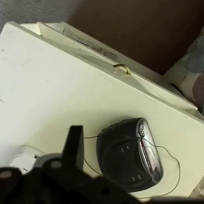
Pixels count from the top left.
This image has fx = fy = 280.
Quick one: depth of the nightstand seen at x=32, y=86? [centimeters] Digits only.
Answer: 51.2
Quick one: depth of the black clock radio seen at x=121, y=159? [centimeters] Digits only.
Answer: 49.7
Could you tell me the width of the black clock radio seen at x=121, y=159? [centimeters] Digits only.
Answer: 10.9
